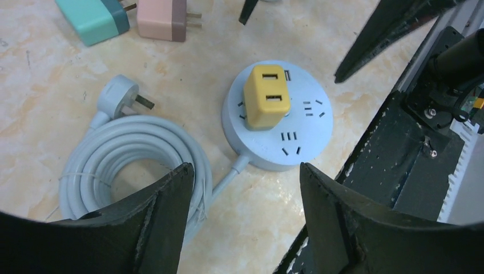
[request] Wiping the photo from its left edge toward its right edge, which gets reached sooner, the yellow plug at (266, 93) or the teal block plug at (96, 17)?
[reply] the teal block plug
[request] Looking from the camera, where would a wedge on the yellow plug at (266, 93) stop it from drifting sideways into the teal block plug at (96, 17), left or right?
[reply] left
